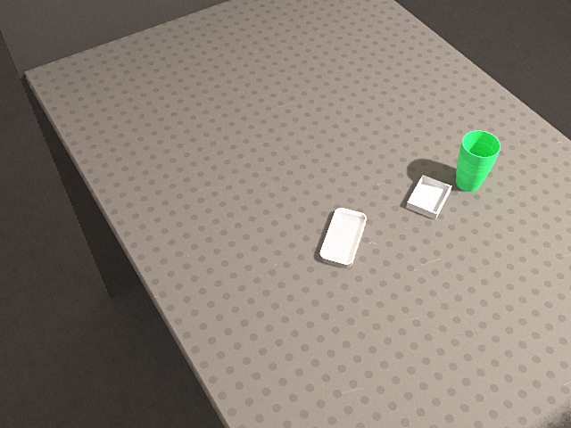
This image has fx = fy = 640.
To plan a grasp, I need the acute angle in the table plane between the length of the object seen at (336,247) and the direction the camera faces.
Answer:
approximately 18°
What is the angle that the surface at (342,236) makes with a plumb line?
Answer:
approximately 90°
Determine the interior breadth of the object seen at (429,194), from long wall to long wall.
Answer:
approximately 1.7in
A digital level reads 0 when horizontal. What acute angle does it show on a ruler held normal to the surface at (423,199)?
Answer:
approximately 90°
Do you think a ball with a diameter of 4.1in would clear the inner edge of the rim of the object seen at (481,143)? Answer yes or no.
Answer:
no
